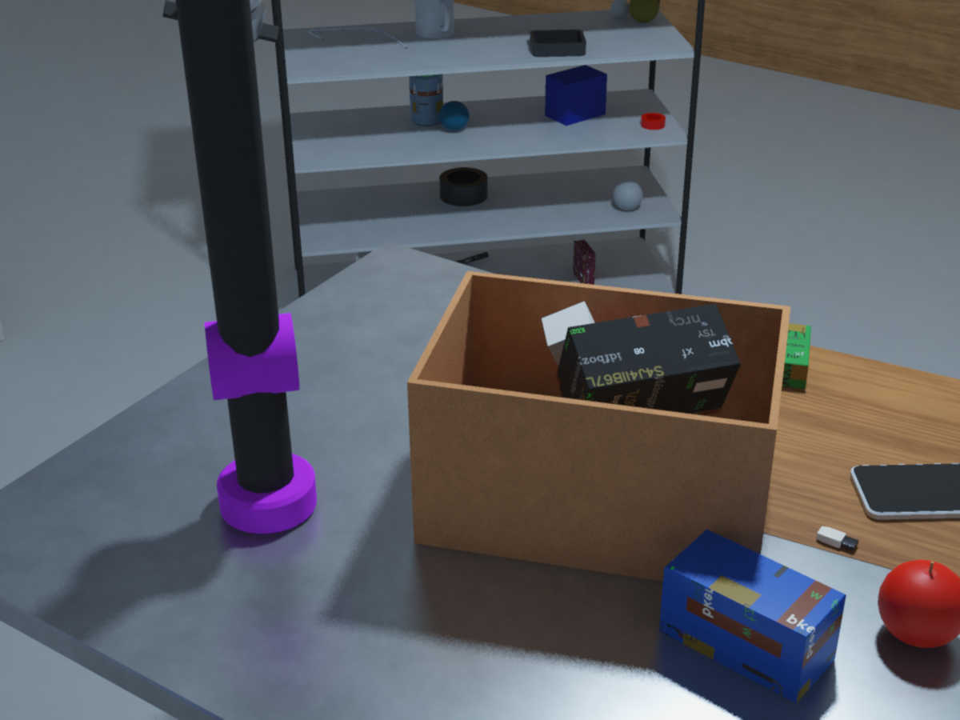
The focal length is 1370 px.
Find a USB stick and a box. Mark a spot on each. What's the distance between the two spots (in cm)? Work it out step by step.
USB stick: at (836, 538), depth: about 120.5 cm
Box: at (652, 362), depth: about 113.1 cm
Difference in the image plane: about 23.1 cm
Depth difference = 120.5 - 113.1 = 7.4 cm
Straight-line distance = sqrt(difference in the image plane^2 + depth difference^2) = sqrt(23.1^2 + 7.4^2) = 24.3 cm
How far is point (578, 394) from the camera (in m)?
1.144
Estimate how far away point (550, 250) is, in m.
3.376
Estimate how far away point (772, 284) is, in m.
3.242
